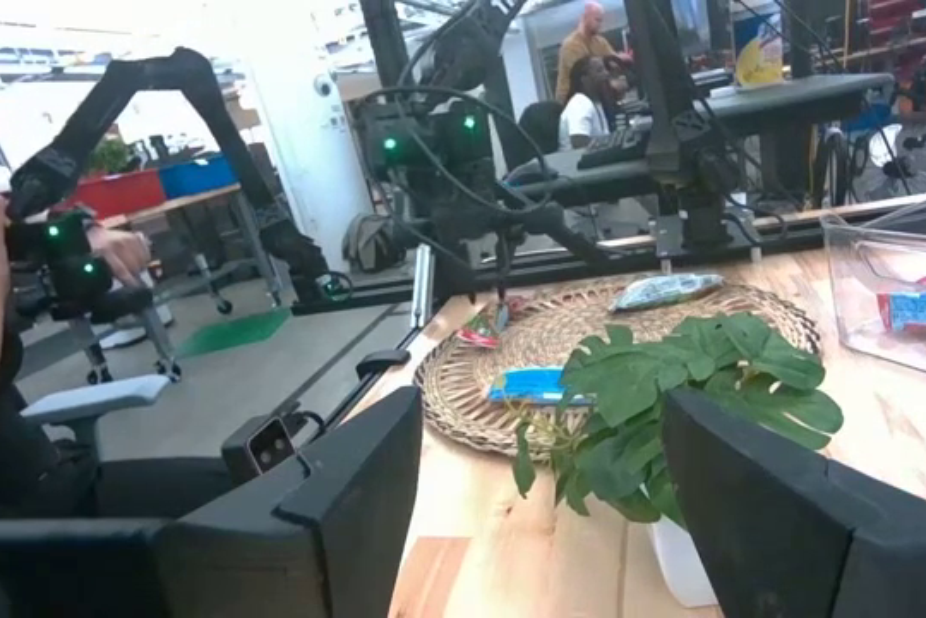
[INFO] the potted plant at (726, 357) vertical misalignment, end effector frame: 45 mm down
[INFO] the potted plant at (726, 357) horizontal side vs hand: right
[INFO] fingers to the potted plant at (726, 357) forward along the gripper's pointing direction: 118 mm
